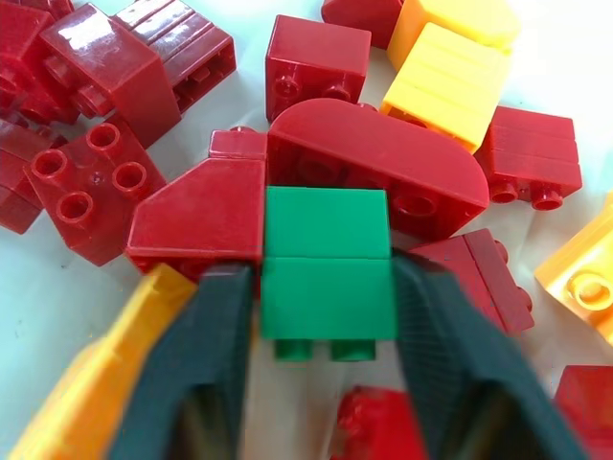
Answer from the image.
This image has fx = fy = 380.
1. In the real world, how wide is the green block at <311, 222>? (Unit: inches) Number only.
0.7
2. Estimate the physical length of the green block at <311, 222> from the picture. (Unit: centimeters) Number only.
3.0
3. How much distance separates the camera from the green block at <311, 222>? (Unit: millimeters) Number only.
93
